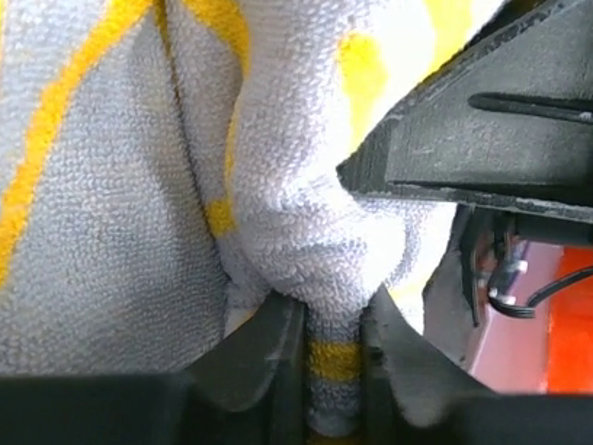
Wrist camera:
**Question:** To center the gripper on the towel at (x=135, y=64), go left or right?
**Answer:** Left!

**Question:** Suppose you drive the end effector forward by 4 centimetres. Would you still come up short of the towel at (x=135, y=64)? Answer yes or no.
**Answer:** no

